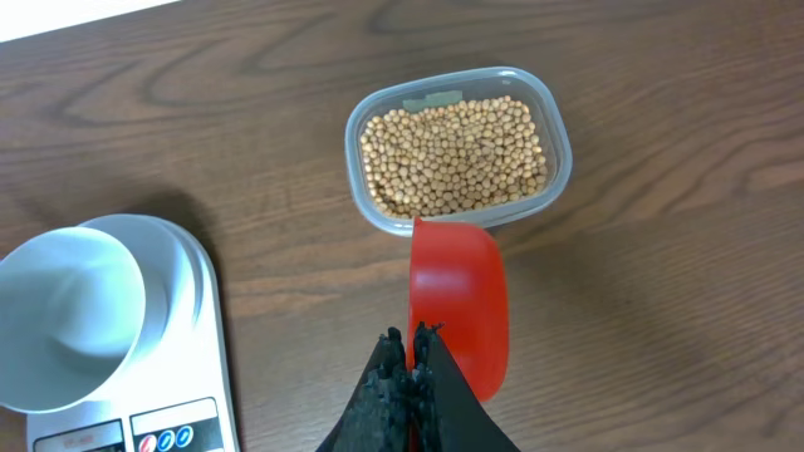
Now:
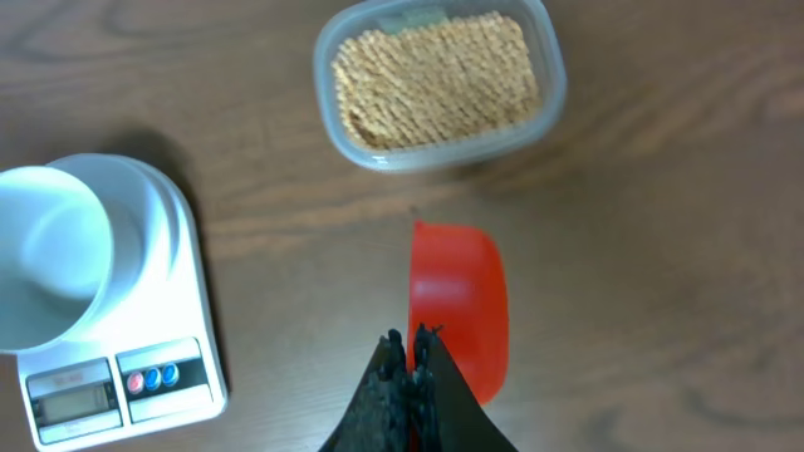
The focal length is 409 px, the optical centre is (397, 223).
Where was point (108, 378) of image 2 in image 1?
[120, 441]
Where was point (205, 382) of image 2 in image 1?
[219, 443]
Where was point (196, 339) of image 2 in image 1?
[213, 399]
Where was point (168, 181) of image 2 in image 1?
[194, 240]
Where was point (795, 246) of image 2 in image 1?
[791, 312]
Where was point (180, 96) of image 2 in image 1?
[209, 160]
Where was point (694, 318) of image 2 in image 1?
[702, 382]
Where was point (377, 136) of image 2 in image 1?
[400, 204]
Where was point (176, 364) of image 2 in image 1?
[191, 426]
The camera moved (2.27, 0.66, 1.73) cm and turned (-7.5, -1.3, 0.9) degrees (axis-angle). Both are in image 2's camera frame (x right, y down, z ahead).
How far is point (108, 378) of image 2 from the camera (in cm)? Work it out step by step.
In image 1: (120, 441)
Lens distortion: small
With the camera's turn undone = (120, 441) rotated by (7.5, 1.3, -0.9) degrees = (151, 378)
Disparity in x = 151 - 108 = 43 px
Pixels from centre = 151 - 397 = -246 px
Depth = (focal length * move right - pixels from centre * move ahead) / disparity = (409 * 2.27 - (-246) * 1.73) / 43 = (928.43 - (-425.58)) / 43 = 1354.01 / 43 = 31.5 cm
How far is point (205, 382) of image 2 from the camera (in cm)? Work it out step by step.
In image 1: (219, 443)
Lens distortion: small
With the camera's turn undone = (219, 443) rotated by (7.5, 1.3, -0.9) degrees = (243, 379)
Disparity in x = 243 - 205 = 38 px
Pixels from centre = 243 - 397 = -154 px
Depth = (focal length * move right - pixels from centre * move ahead) / disparity = (409 * 2.27 - (-154) * 1.73) / 38 = (928.43 - (-266.42)) / 38 = 1194.85 / 38 = 31.4 cm
